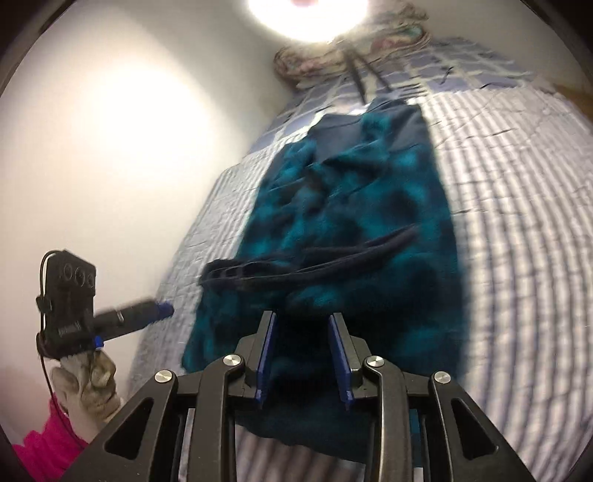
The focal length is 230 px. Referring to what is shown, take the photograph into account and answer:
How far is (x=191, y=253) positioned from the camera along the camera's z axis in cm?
49.5

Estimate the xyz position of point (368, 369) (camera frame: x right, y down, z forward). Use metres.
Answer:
(0.027, 0.041, 0.073)

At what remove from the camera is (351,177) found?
0.257 m

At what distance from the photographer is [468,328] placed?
136 mm

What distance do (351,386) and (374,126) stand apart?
1.161 feet

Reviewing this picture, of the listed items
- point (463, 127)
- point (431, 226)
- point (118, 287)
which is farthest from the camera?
point (118, 287)

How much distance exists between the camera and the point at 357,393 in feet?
0.219

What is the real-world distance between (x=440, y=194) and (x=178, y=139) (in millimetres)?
686

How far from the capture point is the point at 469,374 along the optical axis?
11.8cm

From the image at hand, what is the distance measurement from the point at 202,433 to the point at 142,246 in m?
0.582

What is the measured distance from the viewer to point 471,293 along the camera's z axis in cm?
14.9

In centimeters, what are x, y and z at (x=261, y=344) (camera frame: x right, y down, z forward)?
(-1.4, 3.7, 9.1)

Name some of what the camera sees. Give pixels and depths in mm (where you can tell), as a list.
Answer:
- ring light (307, 14)
- wall (111, 148): 399 mm
- dark navy band (333, 255)

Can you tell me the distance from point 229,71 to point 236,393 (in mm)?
1054

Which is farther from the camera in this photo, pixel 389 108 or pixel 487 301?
pixel 389 108

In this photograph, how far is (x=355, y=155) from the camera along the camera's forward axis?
263 millimetres

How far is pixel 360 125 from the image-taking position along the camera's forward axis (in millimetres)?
333

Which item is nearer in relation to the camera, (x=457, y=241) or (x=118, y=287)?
(x=457, y=241)
